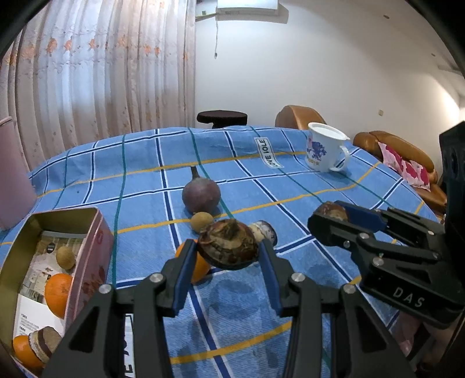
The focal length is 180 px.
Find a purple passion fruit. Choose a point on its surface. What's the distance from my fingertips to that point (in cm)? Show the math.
Where the fingertips would meet: at (227, 245), depth ≈ 13.1 cm
Purple passion fruit: at (201, 195), depth ≈ 21.0 cm
Ahead = object depth − fingertip depth = 21.0 − 13.1 = 7.9 cm
Right of the fingertips ≈ -3.1 cm
Down from the fingertips ≈ -3.9 cm
Total distance = √(ahead² + right² + down²) = √(7.9² + (-3.1)² + (-3.9)²) = 9.3 cm
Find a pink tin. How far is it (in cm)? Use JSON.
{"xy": [93, 256], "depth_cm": 12.6}
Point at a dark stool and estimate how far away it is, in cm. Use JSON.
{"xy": [222, 118], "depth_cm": 183.4}
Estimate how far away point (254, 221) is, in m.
0.226
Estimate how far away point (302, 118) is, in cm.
118.5
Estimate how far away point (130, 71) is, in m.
0.966
